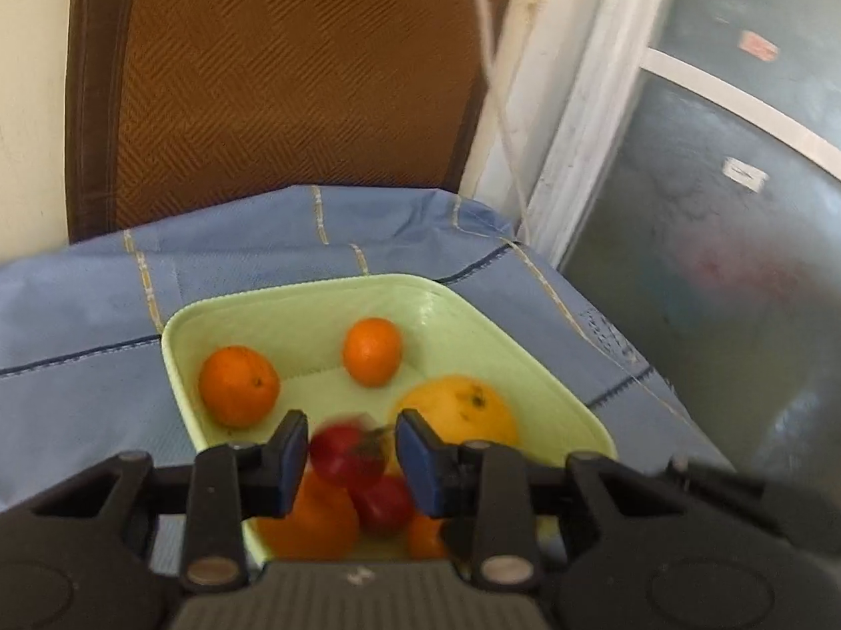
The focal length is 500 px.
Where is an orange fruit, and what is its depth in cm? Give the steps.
Pixel: (237, 379)
Edges: (211, 355), (264, 416)
Apparent size = √((264 − 211)² + (416 − 355)²) = 81 px
True size ≈ 3.8 cm
Depth = focal length × true size ÷ apparent size = 500 × 3.8 ÷ 81 = 23.5 cm
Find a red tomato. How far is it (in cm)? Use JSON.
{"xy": [385, 505], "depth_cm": 18.9}
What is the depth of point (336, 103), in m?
0.370
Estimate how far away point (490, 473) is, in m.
0.091
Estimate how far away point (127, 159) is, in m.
0.301
